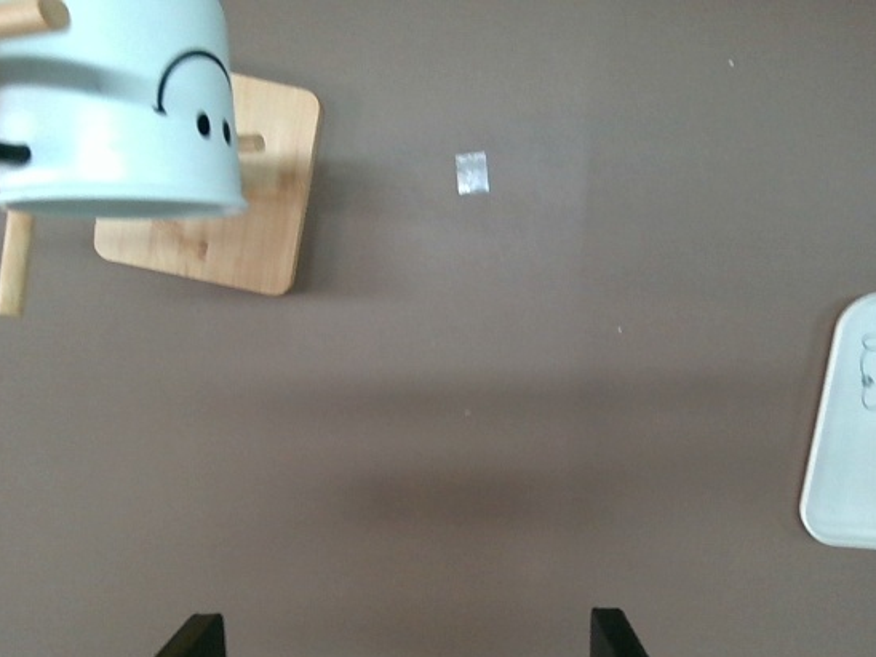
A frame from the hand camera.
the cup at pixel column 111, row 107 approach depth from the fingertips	6.5 centimetres
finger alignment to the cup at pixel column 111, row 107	10.9 centimetres to the left, then 15.6 centimetres up
